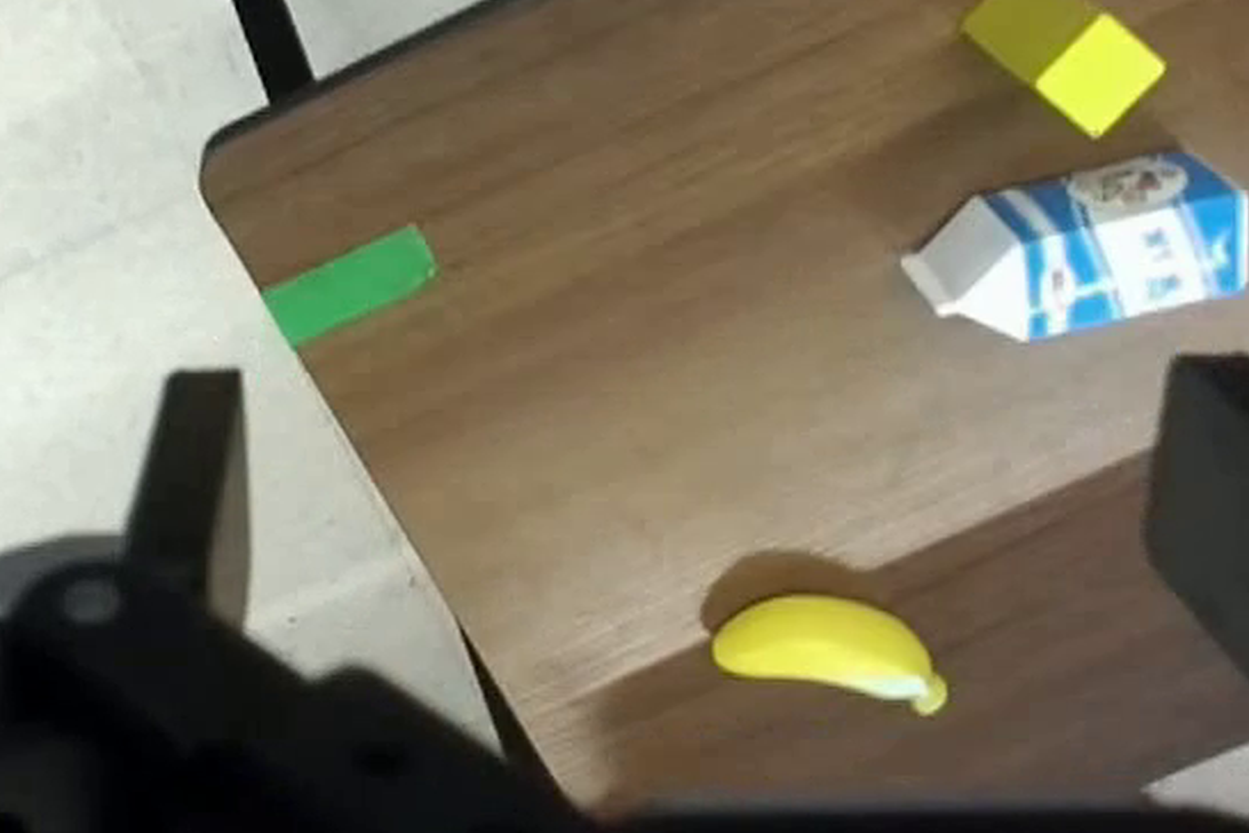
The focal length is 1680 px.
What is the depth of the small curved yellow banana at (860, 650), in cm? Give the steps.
Real size: about 8.5 cm
Opposite edges: (725, 623), (934, 666)
Apparent size = sqrt((934 - 725)^2 + (666 - 623)^2) = 213 px
Distance = focal length * real size / apparent size = 1680 * 8.5 / 213 = 67.0 cm
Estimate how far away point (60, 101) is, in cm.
133.6
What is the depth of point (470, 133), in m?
0.568
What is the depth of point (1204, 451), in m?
0.154
